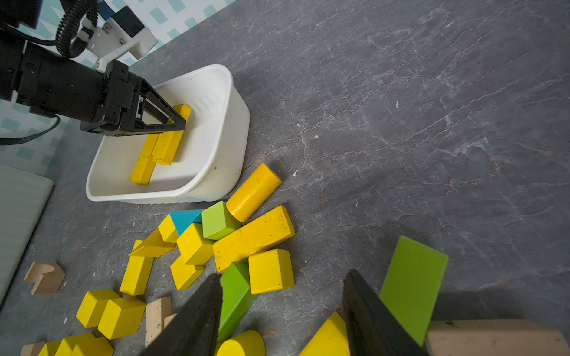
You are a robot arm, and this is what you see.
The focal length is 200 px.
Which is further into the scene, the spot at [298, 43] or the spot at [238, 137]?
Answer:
The spot at [298, 43]
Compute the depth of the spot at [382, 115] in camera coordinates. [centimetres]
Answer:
21.3 centimetres
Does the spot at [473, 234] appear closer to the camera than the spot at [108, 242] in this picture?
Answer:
Yes
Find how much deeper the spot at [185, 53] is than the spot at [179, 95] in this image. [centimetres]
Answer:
13.7 centimetres
